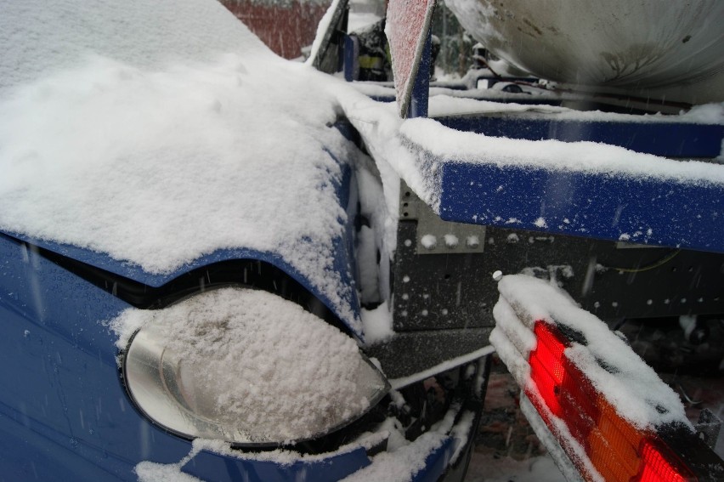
the metal bracket seen at (438, 229) len ... 18 cm.
